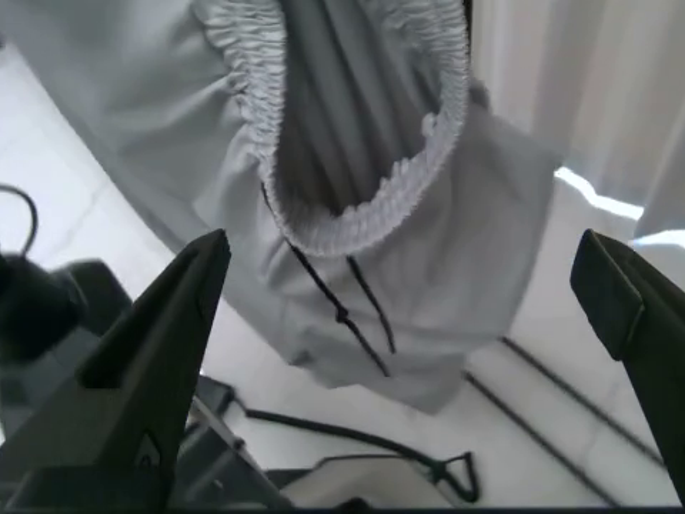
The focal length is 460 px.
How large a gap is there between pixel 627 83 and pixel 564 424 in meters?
0.86

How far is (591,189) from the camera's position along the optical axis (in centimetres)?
139.6

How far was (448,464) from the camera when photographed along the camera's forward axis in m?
1.02

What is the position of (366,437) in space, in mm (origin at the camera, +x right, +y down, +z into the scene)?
(57, 432, 1101)

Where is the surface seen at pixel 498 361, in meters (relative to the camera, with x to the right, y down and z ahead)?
(0.397, 0.266, 1.151)

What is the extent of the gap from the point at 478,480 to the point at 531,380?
0.27 m

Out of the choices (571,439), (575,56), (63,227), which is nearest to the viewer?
(571,439)

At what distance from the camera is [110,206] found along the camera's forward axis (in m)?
1.75

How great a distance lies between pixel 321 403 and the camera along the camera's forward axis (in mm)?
1172

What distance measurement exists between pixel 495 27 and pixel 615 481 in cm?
124.2

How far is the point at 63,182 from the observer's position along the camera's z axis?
1.88 m

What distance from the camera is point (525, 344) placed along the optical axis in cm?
116.3

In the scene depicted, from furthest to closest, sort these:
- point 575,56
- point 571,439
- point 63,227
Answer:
1. point 63,227
2. point 575,56
3. point 571,439

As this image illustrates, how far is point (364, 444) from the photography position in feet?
3.58

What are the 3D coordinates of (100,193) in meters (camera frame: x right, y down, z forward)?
(-0.921, -0.243, 1.801)

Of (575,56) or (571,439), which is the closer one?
(571,439)

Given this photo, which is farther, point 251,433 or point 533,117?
point 533,117

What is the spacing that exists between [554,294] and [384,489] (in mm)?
714

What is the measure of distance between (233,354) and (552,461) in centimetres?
85.1

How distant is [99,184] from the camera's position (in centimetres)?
181.5

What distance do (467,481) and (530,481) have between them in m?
0.14

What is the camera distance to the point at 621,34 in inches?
42.29
